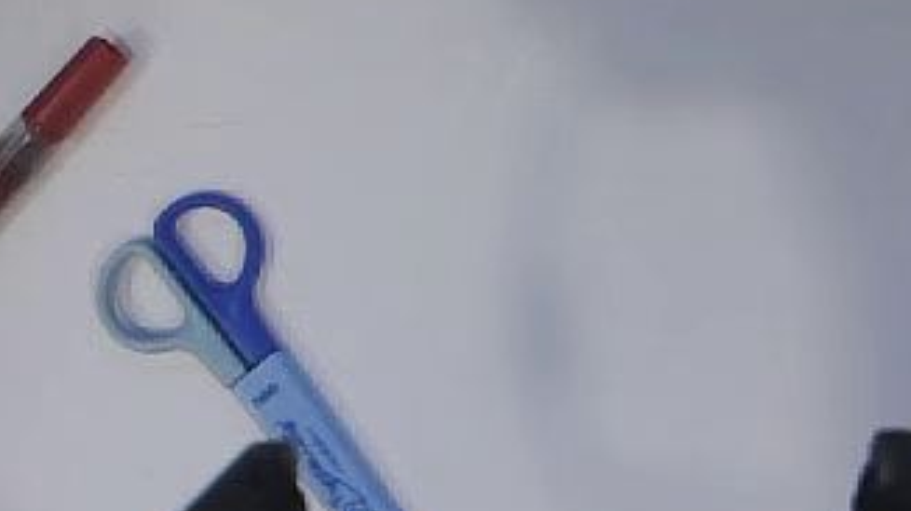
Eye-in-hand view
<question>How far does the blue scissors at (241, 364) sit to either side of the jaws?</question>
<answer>left 9.1 cm</answer>
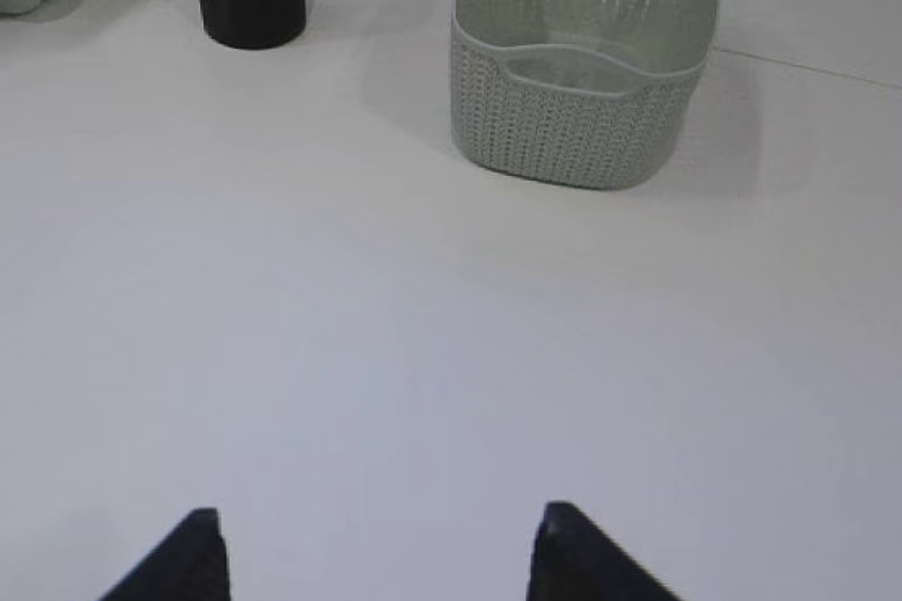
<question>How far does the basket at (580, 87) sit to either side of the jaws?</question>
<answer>right 12.2 cm</answer>
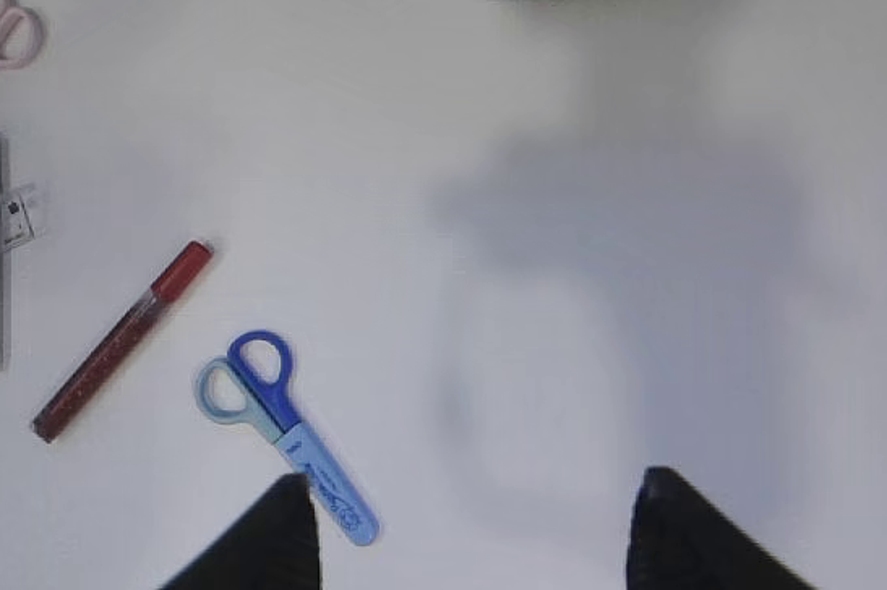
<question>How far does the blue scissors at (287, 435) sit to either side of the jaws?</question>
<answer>left 8.6 cm</answer>
